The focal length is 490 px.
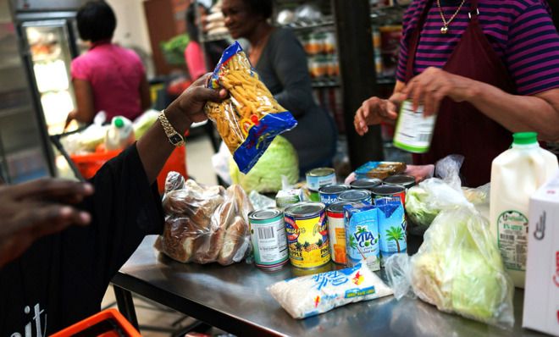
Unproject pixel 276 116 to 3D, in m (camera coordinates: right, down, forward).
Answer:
(-0.01, -0.13, 1.25)

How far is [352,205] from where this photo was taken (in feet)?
3.94

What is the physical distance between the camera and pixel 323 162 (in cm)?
273

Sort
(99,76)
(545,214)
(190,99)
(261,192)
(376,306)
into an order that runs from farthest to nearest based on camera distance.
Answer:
(99,76) → (261,192) → (190,99) → (376,306) → (545,214)

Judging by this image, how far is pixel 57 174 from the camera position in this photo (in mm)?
5562

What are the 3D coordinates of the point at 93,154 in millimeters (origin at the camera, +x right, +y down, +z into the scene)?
(-882, -66, 2332)

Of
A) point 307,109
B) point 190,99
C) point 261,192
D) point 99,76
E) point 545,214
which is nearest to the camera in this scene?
point 545,214

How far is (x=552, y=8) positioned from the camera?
1.93 m

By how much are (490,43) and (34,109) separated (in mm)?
4870

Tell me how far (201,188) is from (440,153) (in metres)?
0.84

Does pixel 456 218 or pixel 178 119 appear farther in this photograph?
pixel 178 119

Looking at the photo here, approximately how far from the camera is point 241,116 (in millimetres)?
1282

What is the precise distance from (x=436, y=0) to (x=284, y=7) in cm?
245

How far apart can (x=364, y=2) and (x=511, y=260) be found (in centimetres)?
189

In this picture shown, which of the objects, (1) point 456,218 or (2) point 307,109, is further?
(2) point 307,109

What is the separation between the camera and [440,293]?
1.01 metres

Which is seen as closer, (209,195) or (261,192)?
(209,195)

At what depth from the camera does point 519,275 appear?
1035 millimetres

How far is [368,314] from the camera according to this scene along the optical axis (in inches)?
41.4

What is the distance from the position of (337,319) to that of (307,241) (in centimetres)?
24

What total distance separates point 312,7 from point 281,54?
1.38 m

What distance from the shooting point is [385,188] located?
51.5 inches

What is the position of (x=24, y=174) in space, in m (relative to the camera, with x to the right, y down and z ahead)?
(-2.83, 0.06, 5.44)
